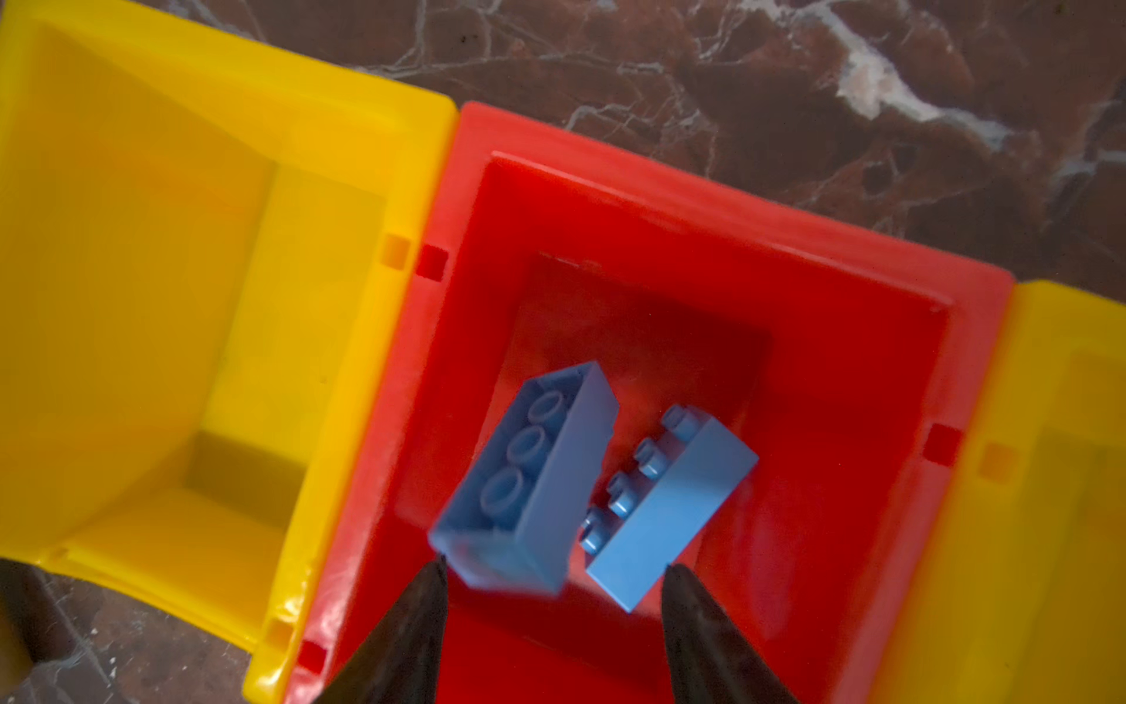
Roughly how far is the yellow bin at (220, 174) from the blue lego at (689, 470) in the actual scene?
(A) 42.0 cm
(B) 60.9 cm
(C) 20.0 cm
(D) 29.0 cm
C
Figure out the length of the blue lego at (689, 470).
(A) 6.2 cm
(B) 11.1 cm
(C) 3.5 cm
A
